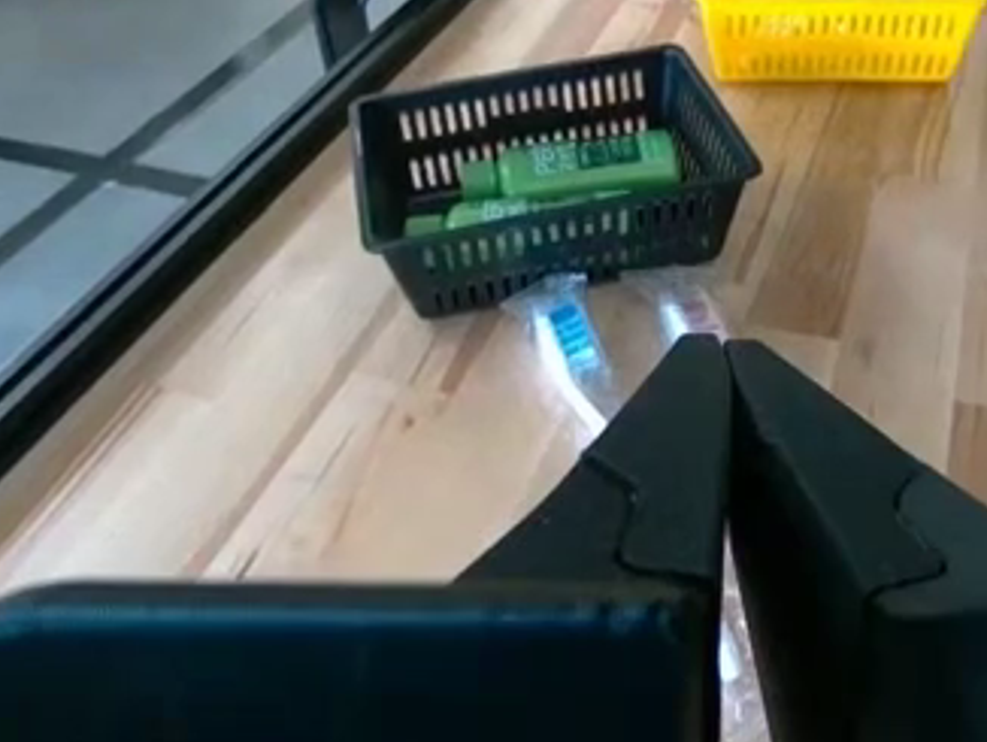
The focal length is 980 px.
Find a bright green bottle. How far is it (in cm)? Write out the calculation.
Pixel: (552, 171)
Edge pixels: (460, 180), (677, 156)
Apparent span = √((677 − 460)² + (180 − 156)²) = 218 px
Actual span ≈ 9.9 cm
Distance = focal length × actual span / apparent span = 980 × 9.9 / 218 = 44.5 cm
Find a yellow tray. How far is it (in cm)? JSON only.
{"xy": [788, 34], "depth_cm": 51.6}
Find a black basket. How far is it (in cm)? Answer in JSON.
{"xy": [619, 95], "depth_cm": 46.8}
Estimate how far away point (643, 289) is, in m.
0.41
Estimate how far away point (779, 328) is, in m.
0.39
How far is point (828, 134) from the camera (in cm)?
50.1
